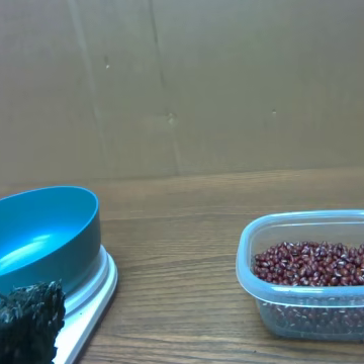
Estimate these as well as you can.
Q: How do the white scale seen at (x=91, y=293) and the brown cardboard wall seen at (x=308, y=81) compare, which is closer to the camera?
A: Should be the white scale.
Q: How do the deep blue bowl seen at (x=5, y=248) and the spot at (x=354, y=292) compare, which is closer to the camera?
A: Should be the spot at (x=354, y=292).
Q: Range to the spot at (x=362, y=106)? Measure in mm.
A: It's 527 millimeters away.
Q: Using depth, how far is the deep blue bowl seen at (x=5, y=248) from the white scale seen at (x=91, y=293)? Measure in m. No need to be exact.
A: Estimated: 0.13 meters.
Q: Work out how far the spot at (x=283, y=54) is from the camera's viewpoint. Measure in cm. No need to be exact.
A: I'd say 52 centimeters.
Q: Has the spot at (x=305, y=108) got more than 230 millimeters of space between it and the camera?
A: Yes.
